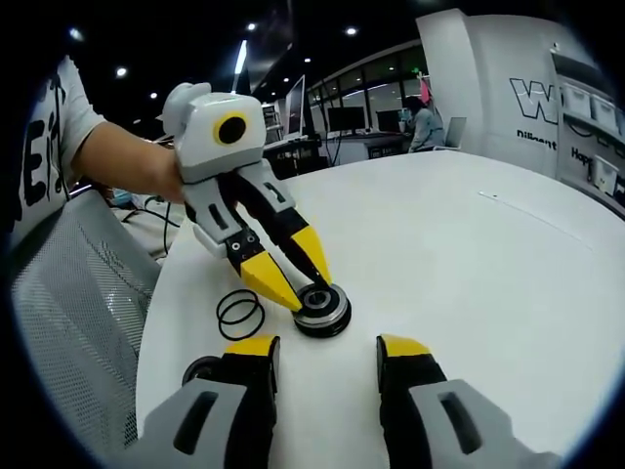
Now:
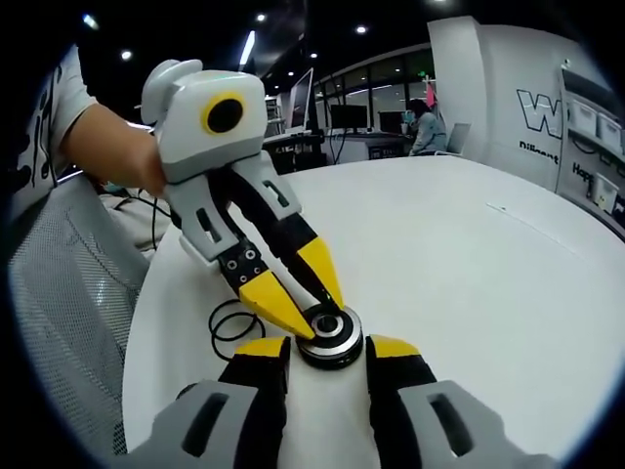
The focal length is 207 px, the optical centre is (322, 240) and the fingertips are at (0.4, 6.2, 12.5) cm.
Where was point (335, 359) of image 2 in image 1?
[324, 328]
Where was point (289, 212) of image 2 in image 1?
[285, 206]
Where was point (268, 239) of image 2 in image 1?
[268, 231]
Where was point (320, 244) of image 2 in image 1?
[311, 231]
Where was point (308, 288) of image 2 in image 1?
[300, 268]
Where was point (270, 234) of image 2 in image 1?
[270, 226]
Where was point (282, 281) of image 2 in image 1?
[277, 261]
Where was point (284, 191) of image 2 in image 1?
[281, 190]
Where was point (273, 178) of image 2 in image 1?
[273, 180]
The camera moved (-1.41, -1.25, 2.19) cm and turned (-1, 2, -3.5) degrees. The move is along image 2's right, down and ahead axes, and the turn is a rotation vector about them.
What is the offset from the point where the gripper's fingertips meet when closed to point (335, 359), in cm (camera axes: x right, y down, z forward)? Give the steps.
Same point in image 1: (324, 328)
Lens distortion: too large to triangulate
Estimated depth ≈ 10.5 cm
Right of the camera ≈ 0.8 cm
Down from the camera ≈ 6.9 cm
Offset = (right, down, depth) - fingertips = (0.8, 6.9, 10.5) - (0.4, 6.2, 12.5) = (0.4, 0.7, -2.0) cm
Between the fingers? yes
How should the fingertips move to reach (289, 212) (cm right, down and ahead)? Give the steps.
Same point in image 1: (285, 206)
Lens distortion: too large to triangulate
Estimated depth ≈ 13.1 cm
Right of the camera = (x - centre x) × depth / focal length = (289 - 322) × 13.1 / 207 = -2.1 cm
Down from the camera = (y - centre y) × depth / focal length = (212 - 240) × 13.1 / 207 = -1.8 cm
Offset = (right, down, depth) - fingertips = (-2.1, -1.8, 13.1) - (0.4, 6.2, 12.5) = (-2.5, -8.0, 0.6) cm
Between the fingers? no
